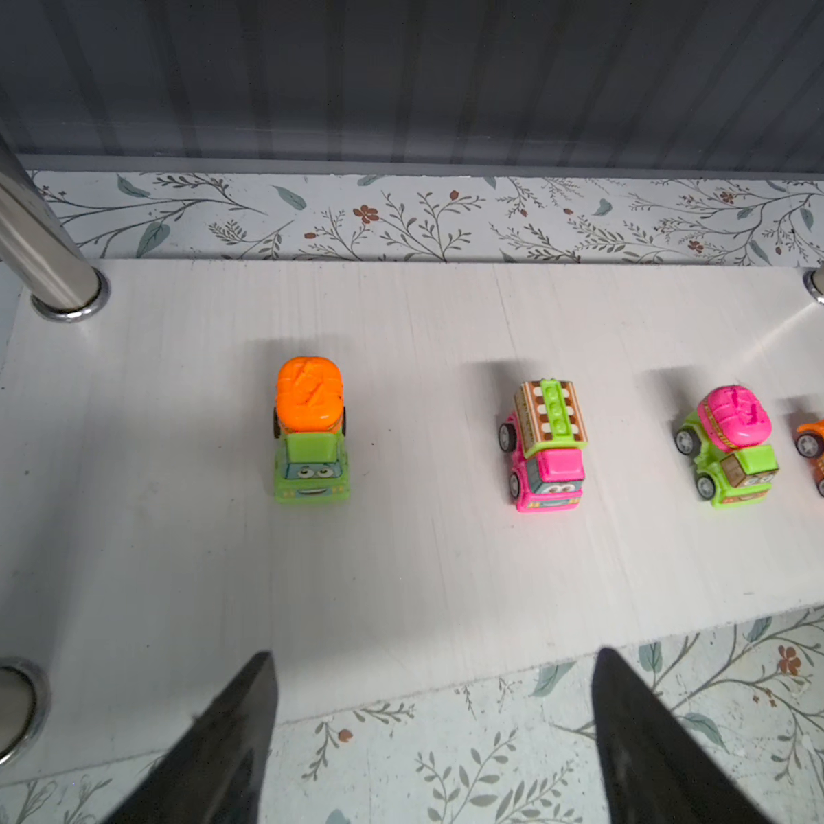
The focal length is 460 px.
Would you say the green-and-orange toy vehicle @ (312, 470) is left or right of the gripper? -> left
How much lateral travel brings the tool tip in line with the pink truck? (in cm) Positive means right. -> 4.8
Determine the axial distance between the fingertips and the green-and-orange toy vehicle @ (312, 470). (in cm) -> 8.8
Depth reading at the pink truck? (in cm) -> 19.2
